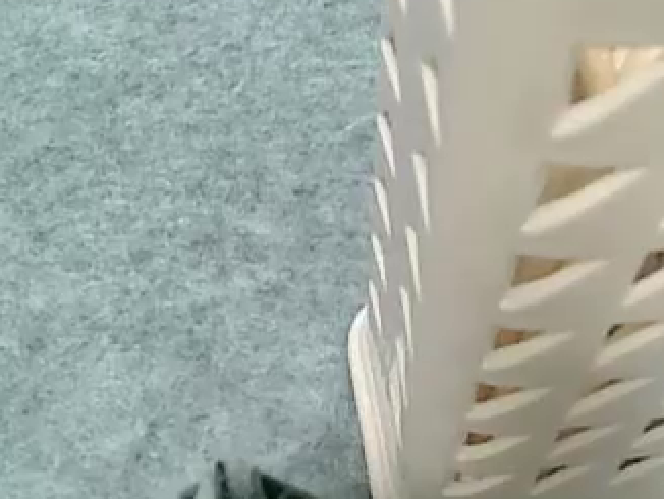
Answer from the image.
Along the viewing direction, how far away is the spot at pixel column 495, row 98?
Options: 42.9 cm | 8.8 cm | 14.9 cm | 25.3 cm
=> 8.8 cm
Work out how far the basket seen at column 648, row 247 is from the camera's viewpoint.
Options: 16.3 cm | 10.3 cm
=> 10.3 cm
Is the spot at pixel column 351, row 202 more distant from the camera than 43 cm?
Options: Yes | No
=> No
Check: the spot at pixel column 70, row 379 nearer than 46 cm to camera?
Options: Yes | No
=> Yes
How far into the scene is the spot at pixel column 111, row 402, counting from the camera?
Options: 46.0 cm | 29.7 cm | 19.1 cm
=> 19.1 cm
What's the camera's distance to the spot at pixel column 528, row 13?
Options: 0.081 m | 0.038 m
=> 0.081 m
